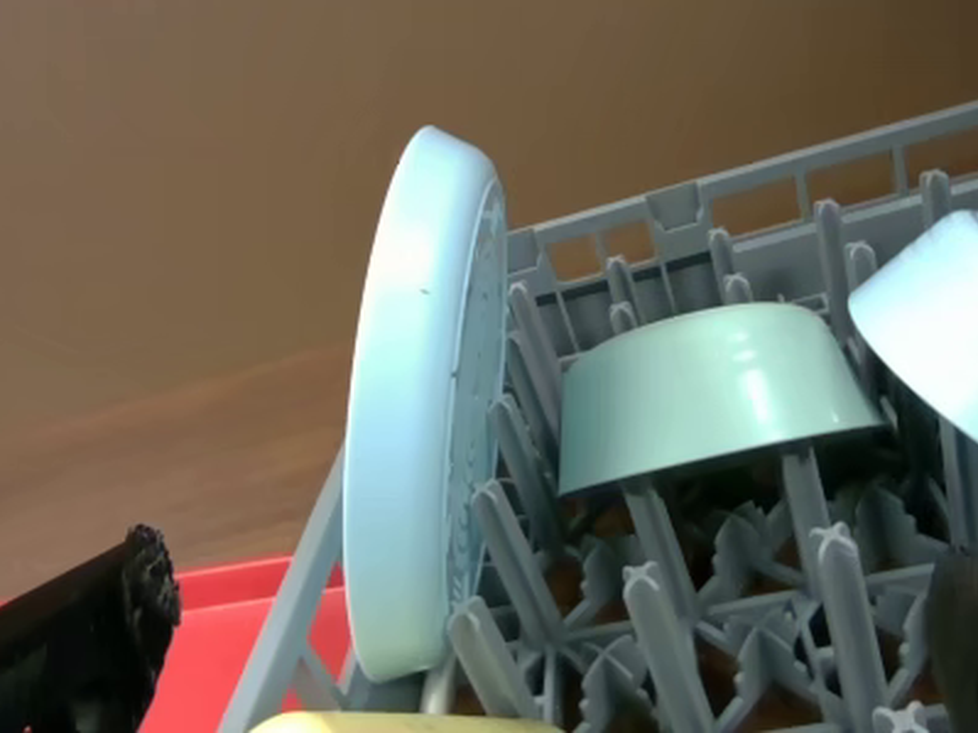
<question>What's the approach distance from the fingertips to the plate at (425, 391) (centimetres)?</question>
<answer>10.7 centimetres</answer>
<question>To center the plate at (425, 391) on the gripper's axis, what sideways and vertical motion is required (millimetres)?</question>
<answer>left by 33 millimetres / down by 40 millimetres</answer>
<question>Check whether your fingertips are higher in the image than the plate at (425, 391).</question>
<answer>no</answer>
